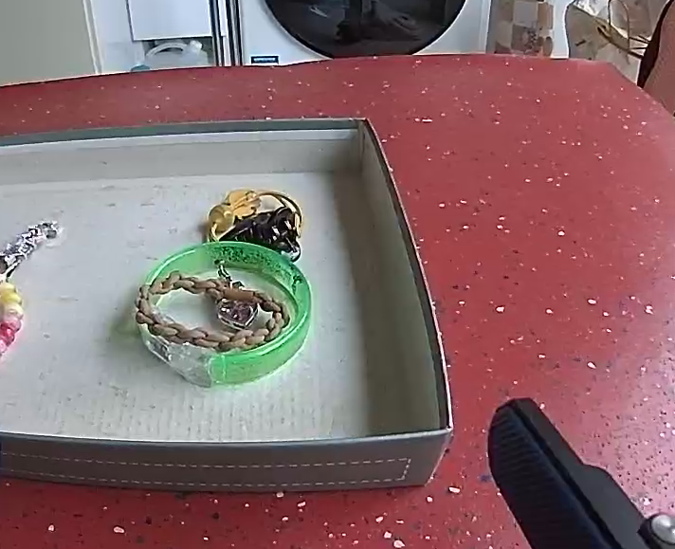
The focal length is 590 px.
Give me the difference in range between the point at (386, 133) and the point at (498, 209), the first being farther. Tell me briefly. About 6.2 centimeters.
Could you estimate how much farther the point at (540, 15) is from the camera than the point at (609, 1)? Tell me briefly. 44.0 centimeters, approximately.
Depth estimate for the point at (315, 29), please. Answer in a sentence. It's about 125.9 centimeters away.
The point at (386, 133) from the point at (498, 209), distance? Tell me briefly. Somewhere around 10.5 centimeters.
depth from camera for the point at (282, 12)
Tell me briefly. 122.7 centimeters from the camera.
